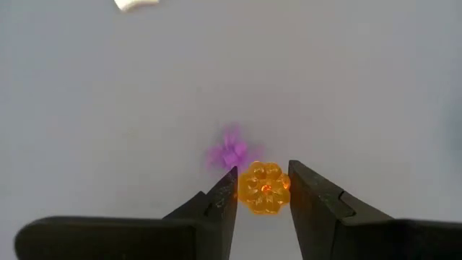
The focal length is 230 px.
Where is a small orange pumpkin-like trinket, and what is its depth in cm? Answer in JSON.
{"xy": [263, 193], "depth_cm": 9.7}
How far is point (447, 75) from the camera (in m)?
0.158
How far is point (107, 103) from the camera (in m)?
0.130
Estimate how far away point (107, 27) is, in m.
0.137
